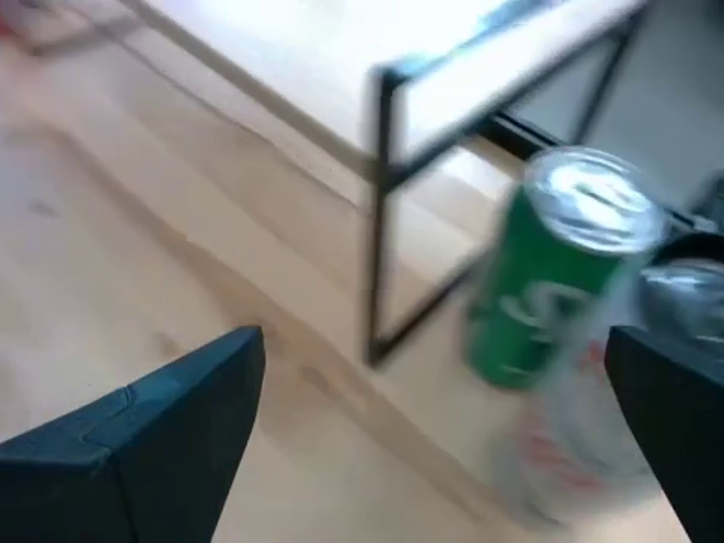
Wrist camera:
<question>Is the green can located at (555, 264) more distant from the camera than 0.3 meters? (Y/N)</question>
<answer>N</answer>
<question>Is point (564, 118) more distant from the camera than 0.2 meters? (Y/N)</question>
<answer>Y</answer>
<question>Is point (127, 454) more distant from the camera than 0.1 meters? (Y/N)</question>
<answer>N</answer>
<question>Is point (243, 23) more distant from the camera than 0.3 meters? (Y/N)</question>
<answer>N</answer>
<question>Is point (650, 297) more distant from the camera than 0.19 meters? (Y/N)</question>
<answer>N</answer>
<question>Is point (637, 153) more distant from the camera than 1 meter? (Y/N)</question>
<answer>Y</answer>
